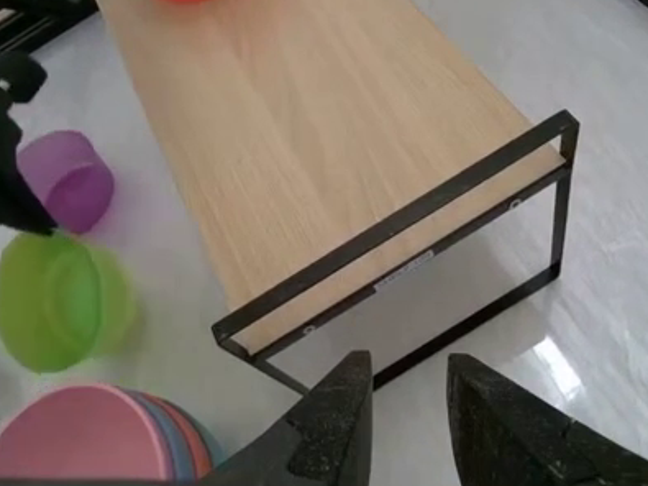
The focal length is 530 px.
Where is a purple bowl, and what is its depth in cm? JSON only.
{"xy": [66, 173], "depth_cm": 58.1}
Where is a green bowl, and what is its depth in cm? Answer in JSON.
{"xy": [63, 294], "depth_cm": 49.5}
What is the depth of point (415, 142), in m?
0.30
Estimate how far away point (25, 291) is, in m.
0.48
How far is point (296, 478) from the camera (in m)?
0.06
